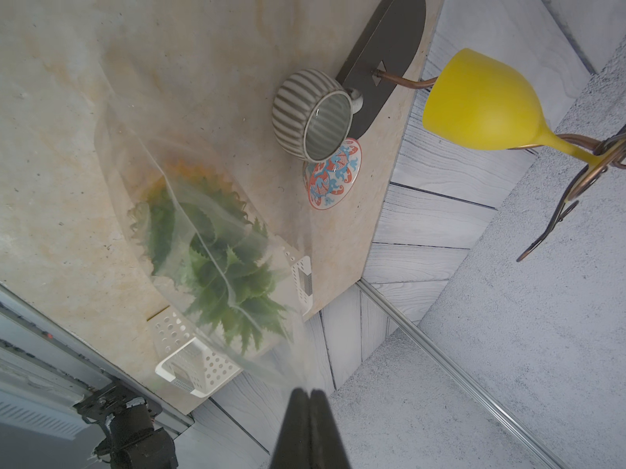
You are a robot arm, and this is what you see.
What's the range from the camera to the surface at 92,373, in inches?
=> 15.4 inches
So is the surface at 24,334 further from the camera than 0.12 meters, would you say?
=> yes
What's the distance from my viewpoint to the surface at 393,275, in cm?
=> 92.0 centimeters
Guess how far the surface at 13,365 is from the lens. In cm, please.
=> 30.0 centimeters
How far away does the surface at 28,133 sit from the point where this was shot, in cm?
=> 21.5 centimeters
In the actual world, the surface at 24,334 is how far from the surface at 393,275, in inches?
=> 34.8 inches
